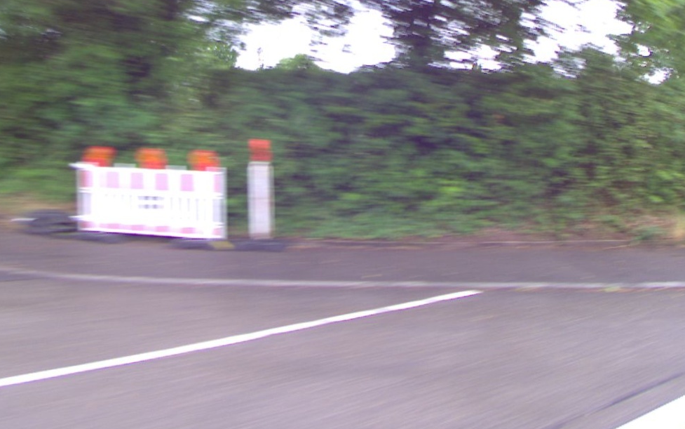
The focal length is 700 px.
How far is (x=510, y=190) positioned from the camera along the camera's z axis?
10410mm

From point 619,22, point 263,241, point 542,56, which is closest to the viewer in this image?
point 263,241

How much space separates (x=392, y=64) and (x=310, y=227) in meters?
2.67

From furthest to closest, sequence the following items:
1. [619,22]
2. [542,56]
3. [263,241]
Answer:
1. [619,22]
2. [542,56]
3. [263,241]

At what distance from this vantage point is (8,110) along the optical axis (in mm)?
12139

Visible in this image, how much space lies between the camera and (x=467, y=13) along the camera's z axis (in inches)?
464

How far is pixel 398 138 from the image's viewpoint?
10.6 metres

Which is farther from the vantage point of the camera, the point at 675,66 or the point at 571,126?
the point at 675,66

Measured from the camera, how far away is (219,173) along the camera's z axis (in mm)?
10581

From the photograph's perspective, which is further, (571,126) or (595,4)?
(595,4)

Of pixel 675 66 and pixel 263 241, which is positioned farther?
pixel 675 66

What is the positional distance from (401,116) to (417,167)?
0.76 m

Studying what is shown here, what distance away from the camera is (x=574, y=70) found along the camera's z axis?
1047 cm

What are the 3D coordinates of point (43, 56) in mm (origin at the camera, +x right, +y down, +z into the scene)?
(-5958, -3015, 13467)

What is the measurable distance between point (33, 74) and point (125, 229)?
11.4 feet

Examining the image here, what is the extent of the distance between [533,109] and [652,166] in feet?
9.04

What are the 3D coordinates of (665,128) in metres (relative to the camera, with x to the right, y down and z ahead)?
(4.98, -1.28, 10.82)

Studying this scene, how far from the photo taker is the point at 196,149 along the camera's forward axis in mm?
10776

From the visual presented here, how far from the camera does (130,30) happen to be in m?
12.2

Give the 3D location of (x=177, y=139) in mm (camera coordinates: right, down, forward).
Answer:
(-2631, -1159, 10988)

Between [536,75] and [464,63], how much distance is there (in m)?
1.38

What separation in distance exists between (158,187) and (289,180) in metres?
1.97

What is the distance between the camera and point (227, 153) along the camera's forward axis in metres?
10.6
